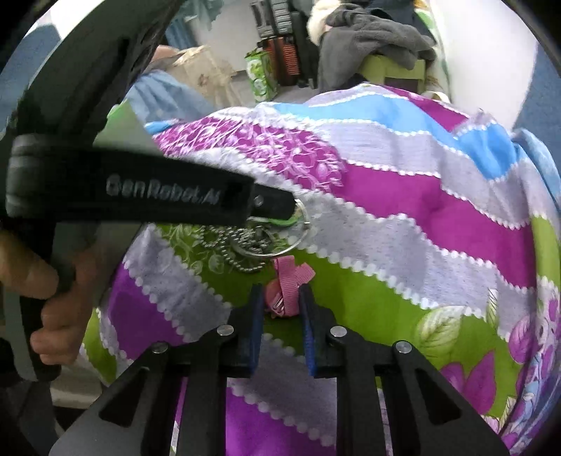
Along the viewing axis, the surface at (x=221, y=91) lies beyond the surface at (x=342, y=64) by 26.3 cm.
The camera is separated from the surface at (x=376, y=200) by 15.5 cm.
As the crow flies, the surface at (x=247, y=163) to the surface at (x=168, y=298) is 13.5 cm.
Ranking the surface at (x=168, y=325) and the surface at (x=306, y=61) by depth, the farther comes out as the surface at (x=306, y=61).
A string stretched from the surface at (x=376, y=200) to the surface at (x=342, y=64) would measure 52.2 cm.
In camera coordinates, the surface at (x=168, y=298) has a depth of 14.1 cm.
